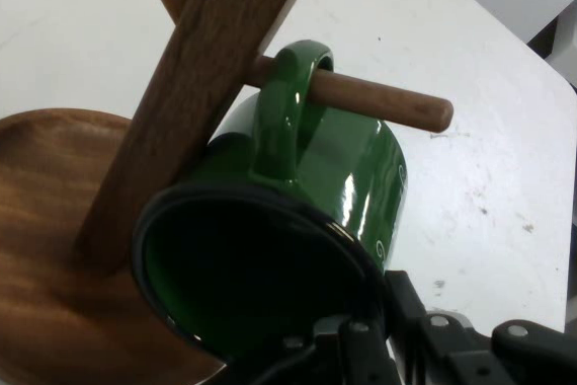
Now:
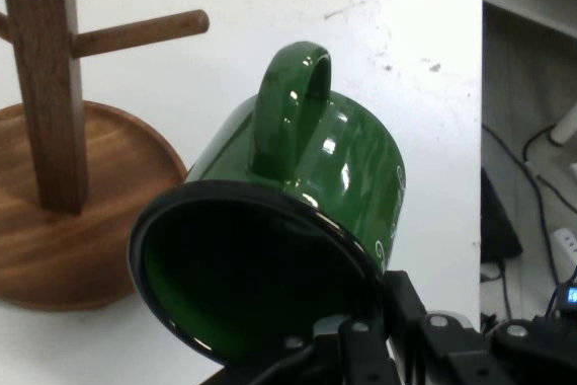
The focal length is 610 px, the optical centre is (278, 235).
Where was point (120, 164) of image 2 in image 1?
hidden
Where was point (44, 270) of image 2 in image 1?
[59, 329]
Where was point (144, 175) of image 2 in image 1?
hidden
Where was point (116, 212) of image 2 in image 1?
hidden
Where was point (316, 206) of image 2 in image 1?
moved
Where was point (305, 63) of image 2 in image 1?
moved
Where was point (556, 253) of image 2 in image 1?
out of view
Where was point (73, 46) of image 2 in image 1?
[258, 57]
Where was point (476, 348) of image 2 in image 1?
on the gripper
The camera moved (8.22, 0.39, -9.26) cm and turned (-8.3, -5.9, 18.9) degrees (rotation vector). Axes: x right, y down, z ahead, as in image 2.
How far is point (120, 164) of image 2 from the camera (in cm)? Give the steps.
Same point in image 1: hidden, so can't triangulate
Depth ≈ 39.4 cm
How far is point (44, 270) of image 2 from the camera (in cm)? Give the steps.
Same point in image 1: (59, 329)
Lens distortion: small
With the camera's turn undone = (59, 329) rotated by (8.3, 5.9, -18.9) degrees = (156, 293)
Disparity in x = 156 - 44 = 112 px
Pixels from centre = 156 - 278 = -122 px
Depth = (focal length × move right - pixels from centre × move ahead) / disparity = (610 × 8.22 - (-122) × (-9.26)) / 112 = (5014.2 - 1129.72) / 112 = 3884.48 / 112 = 34.7 cm
